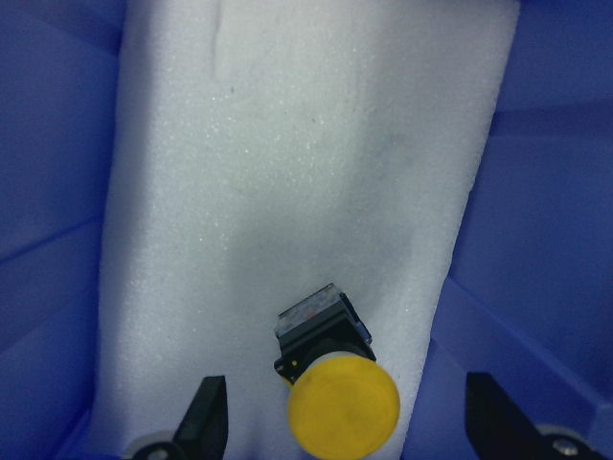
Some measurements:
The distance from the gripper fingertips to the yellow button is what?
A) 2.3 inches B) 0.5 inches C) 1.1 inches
B)

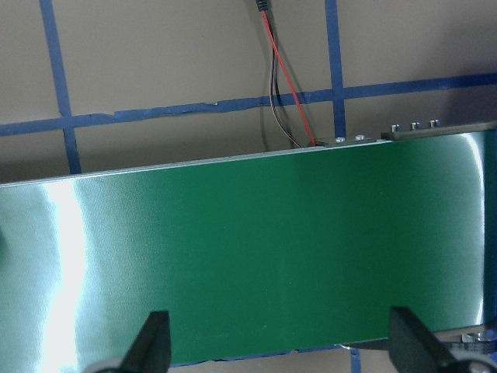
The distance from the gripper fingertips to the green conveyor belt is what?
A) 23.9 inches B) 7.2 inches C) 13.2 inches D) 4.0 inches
D)

